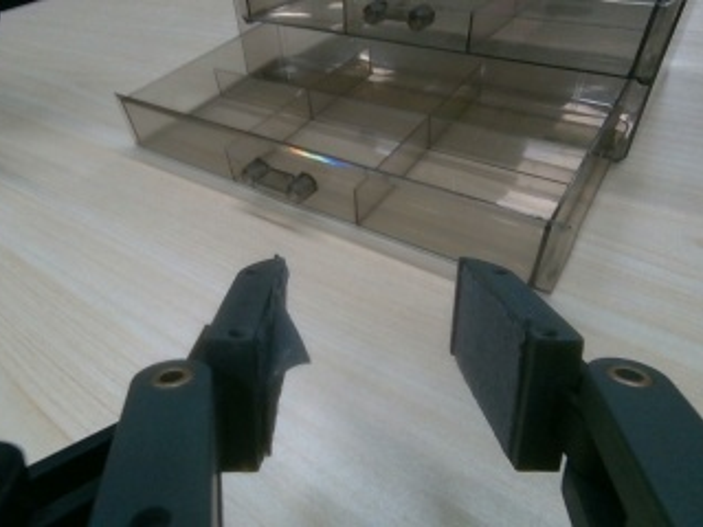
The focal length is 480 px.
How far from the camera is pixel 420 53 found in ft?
0.864

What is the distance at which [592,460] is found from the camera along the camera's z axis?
6.7cm

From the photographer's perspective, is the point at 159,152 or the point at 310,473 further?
the point at 159,152

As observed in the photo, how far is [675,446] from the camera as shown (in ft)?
0.181

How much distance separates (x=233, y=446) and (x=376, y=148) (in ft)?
0.648

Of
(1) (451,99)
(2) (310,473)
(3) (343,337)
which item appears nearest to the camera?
(2) (310,473)

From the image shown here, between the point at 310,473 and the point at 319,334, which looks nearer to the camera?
the point at 310,473

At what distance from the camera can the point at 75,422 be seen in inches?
5.57

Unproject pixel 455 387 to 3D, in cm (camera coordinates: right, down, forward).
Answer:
(3.1, 3.7, 14.5)

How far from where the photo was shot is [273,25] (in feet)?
0.963

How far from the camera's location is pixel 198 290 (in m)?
0.181

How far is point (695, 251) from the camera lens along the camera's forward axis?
7.22 inches

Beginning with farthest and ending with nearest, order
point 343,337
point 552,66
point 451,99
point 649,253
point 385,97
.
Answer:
point 385,97 → point 451,99 → point 552,66 → point 649,253 → point 343,337

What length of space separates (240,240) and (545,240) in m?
0.118

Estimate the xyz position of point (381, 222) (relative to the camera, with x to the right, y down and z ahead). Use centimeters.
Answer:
(1.2, -1.6, 19.2)

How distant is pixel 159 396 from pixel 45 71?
41.4 cm

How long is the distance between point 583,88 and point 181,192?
191 millimetres

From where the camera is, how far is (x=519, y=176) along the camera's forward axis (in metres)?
0.221

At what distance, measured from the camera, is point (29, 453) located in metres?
0.132

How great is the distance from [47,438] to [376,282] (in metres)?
0.118

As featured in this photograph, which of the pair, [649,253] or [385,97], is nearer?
[649,253]

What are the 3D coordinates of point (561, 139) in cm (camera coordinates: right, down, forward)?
(10.4, -6.2, 24.2)

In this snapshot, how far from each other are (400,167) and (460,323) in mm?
137
